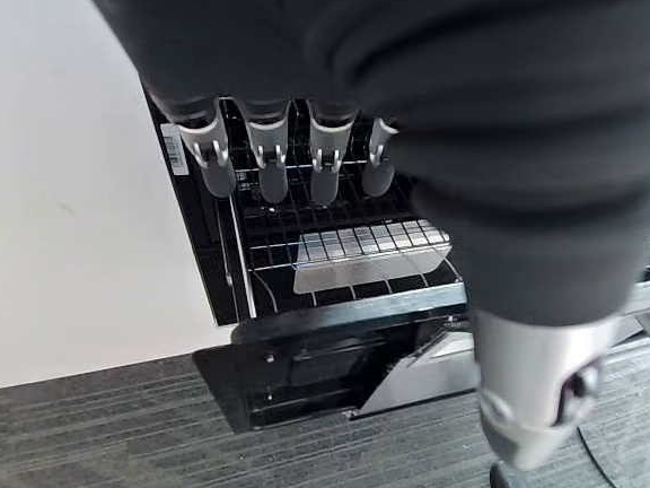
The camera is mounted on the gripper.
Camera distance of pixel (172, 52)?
About 7.4 cm.

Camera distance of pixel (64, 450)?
About 62.8 cm.

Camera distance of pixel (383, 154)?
About 14.7 cm.

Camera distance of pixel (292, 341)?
About 18.3 cm.

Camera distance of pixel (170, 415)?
About 68.3 cm.

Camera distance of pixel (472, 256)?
About 6.6 cm.

